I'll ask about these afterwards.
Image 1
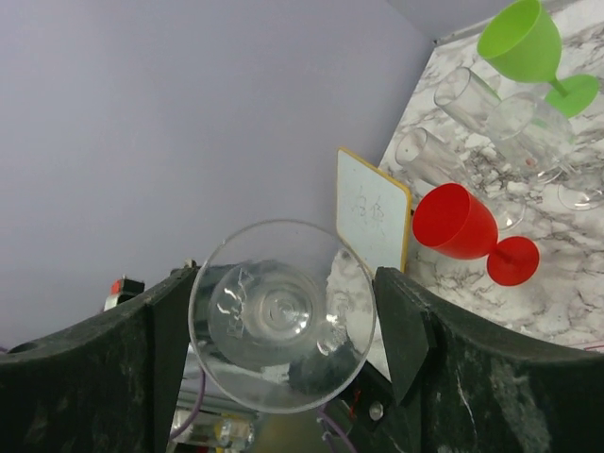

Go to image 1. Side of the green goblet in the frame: right.
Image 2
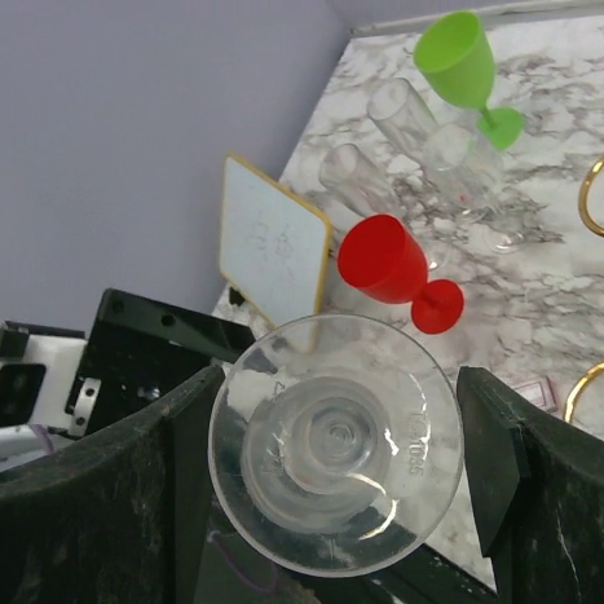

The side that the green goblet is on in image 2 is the right.
